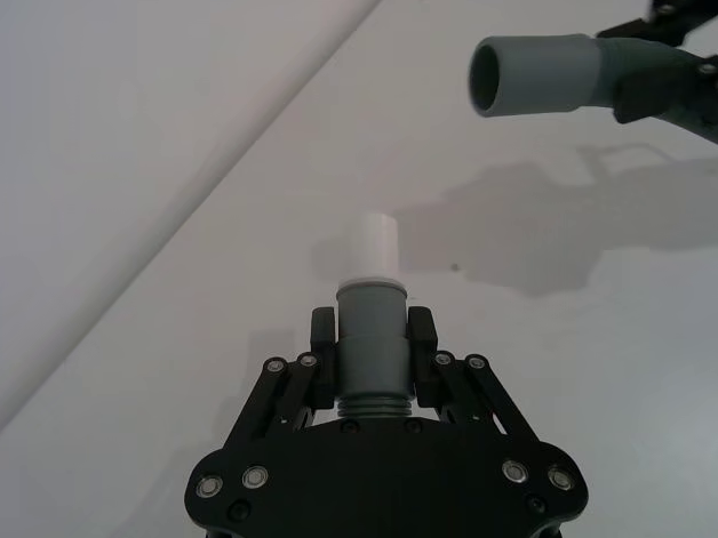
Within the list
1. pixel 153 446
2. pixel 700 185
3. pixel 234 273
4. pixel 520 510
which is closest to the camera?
pixel 520 510

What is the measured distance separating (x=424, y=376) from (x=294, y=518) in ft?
0.211

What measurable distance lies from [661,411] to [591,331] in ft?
0.164

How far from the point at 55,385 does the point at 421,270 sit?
197mm

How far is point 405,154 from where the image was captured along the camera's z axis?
12.31 inches

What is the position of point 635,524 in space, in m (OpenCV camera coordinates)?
(0.123, 0.114, 0.198)

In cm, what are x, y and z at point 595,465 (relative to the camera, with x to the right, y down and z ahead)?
(11.1, 9.3, 21.0)

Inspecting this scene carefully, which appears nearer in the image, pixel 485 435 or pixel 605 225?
pixel 485 435

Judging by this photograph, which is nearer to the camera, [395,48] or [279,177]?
[279,177]

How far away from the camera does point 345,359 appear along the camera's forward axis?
0.144 meters

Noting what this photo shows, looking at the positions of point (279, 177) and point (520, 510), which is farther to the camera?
point (279, 177)

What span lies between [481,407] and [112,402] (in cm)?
17.4

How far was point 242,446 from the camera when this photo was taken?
0.104 m

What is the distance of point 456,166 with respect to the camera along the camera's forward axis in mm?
310

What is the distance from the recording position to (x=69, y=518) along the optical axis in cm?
18.4

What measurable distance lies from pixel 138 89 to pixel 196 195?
0.256 ft

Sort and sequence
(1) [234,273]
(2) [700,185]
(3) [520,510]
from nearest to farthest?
(3) [520,510] → (1) [234,273] → (2) [700,185]

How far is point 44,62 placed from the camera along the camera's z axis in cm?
22.9

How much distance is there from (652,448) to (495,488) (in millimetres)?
170

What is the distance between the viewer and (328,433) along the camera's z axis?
107 millimetres

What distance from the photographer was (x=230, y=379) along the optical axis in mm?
220

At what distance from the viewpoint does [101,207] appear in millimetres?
272

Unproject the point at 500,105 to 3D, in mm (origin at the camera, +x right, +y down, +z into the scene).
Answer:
(48, -56, 153)
